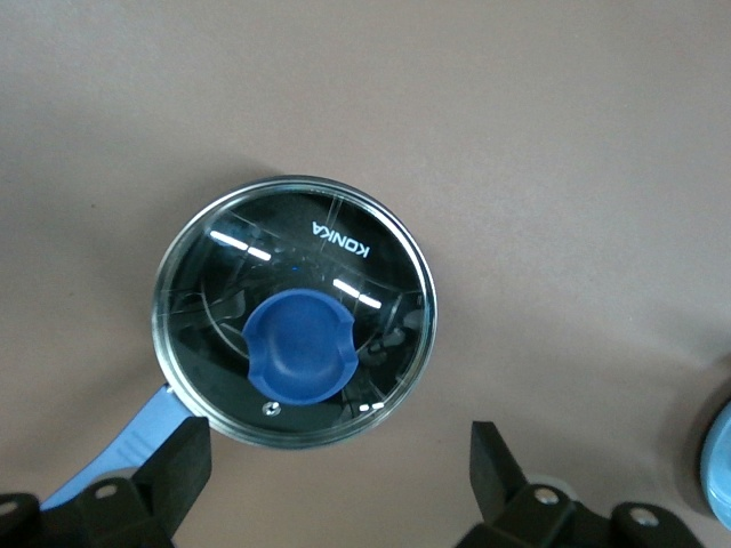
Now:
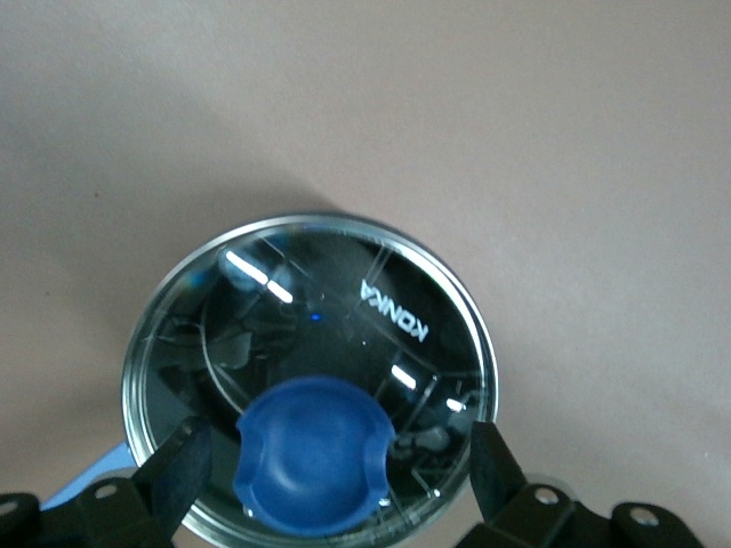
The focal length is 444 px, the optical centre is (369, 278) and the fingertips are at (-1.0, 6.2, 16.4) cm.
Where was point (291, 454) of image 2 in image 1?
[286, 350]
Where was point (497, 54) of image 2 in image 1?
[392, 26]
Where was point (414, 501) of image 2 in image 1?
[388, 391]
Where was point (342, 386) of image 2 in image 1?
[312, 294]
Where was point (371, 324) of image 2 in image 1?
[338, 265]
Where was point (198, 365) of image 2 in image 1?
[205, 324]
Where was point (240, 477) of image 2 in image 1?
[253, 372]
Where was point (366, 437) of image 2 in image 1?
[335, 326]
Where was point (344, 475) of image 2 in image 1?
[325, 358]
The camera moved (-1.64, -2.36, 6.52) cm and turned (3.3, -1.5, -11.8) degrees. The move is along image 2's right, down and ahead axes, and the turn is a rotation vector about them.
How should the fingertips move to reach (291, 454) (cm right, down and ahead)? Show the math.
Same point in image 1: (286, 350)
Lens distortion: small
With the camera's turn undone = (286, 350) rotated by (-3.3, 1.5, 11.8) degrees = (281, 358)
Parallax in y = 358 - 454 = -96 px
Pixels from centre = 358 - 278 = 80 px
Depth = (focal length · move down - pixels from centre · move ahead) / parallax = (444 · (-2.36) - 80 · 6.52) / (-96) = (-1047.84 - 521.6) / (-96) = -1569.44 / (-96) = 16.3 cm
Right of the camera = (x - centre x) · depth / focal length = (291 - 369) · 16.3 / 444 = -2.9 cm
Down from the camera = (y - centre y) · depth / focal length = (454 - 278) · 16.3 / 444 = 6.5 cm
From the fingertips = (right, down, depth) - fingertips = (-2.9, 6.5, 16.3) - (-1.0, 6.2, 16.4) = (-1.9, 0.3, -0.1) cm
Is that point where the fingertips would close? yes
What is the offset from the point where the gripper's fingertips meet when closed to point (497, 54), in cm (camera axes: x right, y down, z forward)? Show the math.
Same point in image 1: (392, 26)
Lens distortion: small
With the camera's turn undone = (392, 26) rotated by (-3.3, 1.5, 11.8) degrees = (450, 69)
Parallax in x = 450 - 497 = -47 px
Pixels from centre = 450 - 369 = 81 px
Depth = (focal length · move right - pixels from centre · move ahead) / parallax = (444 · (-1.64) - 81 · 6.52) / (-47) = (-728.16 - 528.12) / (-47) = -1256.28 / (-47) = 26.7 cm
Right of the camera ≈ 7.8 cm
Down from the camera ≈ -13.6 cm
From the fingertips = (right, down, depth) - fingertips = (7.8, -13.6, 26.7) - (-1.0, 6.2, 16.4) = (8.8, -19.8, 10.3) cm
Is that point where the fingertips would close? no
